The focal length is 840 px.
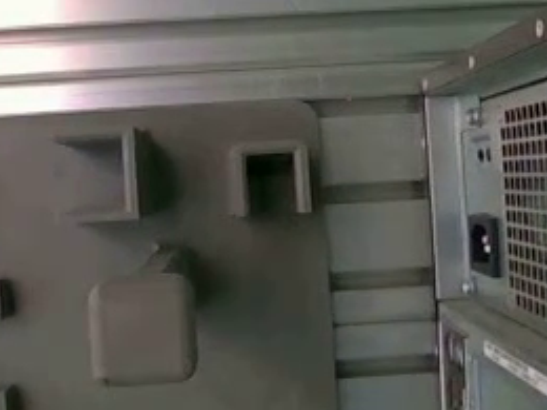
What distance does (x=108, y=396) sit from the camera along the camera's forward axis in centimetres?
37.4

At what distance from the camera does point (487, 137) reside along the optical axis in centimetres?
33.7

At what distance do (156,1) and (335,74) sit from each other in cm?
8.9

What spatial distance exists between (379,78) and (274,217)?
0.263 feet

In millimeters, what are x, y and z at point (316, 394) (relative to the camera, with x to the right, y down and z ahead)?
(19, 85, 381)

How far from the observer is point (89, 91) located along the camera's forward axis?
1.237 feet

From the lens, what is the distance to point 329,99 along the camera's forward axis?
383 mm

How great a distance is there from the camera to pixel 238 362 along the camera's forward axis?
0.38 metres

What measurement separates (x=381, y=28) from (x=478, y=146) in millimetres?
74

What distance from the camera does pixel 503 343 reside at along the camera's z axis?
0.940 feet

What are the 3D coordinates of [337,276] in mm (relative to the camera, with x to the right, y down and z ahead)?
(29, 32, 386)

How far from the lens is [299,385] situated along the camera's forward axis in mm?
380

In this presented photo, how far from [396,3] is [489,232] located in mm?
118

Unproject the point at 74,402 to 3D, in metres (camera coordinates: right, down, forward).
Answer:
(-0.089, 0.088, 0.373)

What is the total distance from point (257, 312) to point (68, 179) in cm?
10.3

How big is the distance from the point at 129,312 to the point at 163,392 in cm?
15.0

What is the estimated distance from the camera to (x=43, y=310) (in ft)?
1.22

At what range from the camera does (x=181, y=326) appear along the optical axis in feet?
0.78
